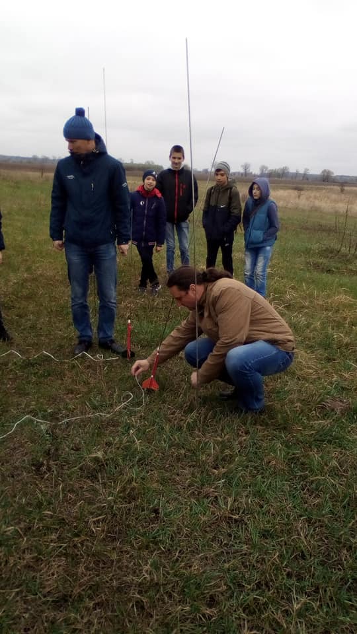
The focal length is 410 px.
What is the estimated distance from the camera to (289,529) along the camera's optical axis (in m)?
2.25

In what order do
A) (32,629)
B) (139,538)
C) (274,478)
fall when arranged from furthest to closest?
(274,478), (139,538), (32,629)

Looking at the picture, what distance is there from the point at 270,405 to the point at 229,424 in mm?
487

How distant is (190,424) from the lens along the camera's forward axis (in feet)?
9.86

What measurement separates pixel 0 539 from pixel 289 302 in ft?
16.1

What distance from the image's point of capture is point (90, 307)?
5.36 m

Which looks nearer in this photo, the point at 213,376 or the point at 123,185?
the point at 213,376

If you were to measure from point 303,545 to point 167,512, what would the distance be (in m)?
0.74

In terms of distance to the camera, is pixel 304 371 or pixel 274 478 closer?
pixel 274 478

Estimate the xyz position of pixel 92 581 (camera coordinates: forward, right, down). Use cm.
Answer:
(192, -40, 124)

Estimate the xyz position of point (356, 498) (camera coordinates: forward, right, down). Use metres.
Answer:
(2.46, 1.07, 1.09)

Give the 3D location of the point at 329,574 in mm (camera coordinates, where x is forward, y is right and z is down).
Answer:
(2025, 746, 1271)

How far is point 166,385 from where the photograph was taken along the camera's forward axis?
11.5 feet

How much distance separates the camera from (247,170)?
15.8 feet

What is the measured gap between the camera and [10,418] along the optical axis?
303 cm

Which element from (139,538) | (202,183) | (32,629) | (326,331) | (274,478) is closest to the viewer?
(32,629)

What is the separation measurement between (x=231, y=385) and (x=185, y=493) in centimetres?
130

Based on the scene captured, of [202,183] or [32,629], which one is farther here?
[202,183]

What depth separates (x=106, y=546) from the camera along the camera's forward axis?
2.10 m

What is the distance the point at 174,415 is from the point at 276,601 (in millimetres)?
1419

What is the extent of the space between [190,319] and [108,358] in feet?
4.08

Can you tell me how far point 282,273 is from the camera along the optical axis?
25.6ft

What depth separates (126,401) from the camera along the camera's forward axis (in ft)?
10.8
